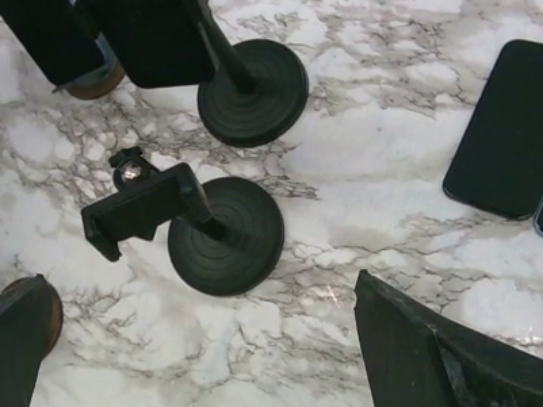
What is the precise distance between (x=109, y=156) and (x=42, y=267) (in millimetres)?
139

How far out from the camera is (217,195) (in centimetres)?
49.8

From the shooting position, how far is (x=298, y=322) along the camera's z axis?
1.497ft

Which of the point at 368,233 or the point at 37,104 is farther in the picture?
the point at 37,104

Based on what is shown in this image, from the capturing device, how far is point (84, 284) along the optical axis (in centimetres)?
52.8

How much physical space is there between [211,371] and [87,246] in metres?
0.189

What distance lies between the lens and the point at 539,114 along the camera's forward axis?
1.453 feet

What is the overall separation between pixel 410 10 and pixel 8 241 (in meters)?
0.484

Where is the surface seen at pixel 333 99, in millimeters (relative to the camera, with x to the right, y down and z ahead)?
(57, -97, 507)

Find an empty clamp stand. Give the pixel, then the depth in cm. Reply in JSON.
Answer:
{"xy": [141, 204], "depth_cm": 31.0}

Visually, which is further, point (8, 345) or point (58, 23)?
point (58, 23)

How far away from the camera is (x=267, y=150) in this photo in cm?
51.1

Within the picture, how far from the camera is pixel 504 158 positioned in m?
0.441

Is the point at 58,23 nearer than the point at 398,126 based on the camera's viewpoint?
No

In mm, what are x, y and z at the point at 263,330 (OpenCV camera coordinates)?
(-8, 111, 463)

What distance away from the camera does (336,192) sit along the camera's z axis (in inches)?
18.91

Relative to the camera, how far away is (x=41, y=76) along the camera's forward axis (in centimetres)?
63.0

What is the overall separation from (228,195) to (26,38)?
0.862 ft
